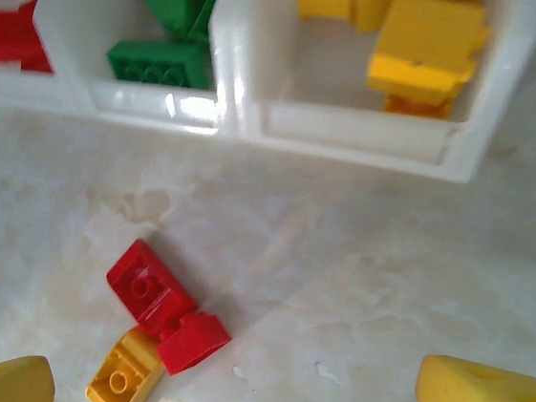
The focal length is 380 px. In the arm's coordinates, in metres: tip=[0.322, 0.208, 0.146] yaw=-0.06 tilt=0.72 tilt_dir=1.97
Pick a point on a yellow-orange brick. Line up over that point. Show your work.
Yellow-orange brick: at (123, 376)
Where the gripper would land: (319, 333)
Gap right in the image: about -0.119 m
Gap up in the image: about -0.027 m
Image right, in the arm's axes = (cos(yaw), sin(yaw)) = (cos(-0.06), sin(-0.06)) = (0.998, -0.060)
Image up, in the arm's axes = (-sin(yaw), cos(yaw)) = (0.060, 0.998)
Move = gap right * image right + gap up * image up = -0.119 * (0.998, -0.060) + (-0.027) * (0.060, 0.998) = (-0.120, -0.020) m
Goal = tip + move = (0.322, 0.208) + (-0.120, -0.020) = (0.202, 0.188) m
Length of the move = sqrt((-0.120)^2 + (-0.020)^2) = 0.122 m
Already lined up (within 0.02 m)? 0.122 >= 0.02, so no
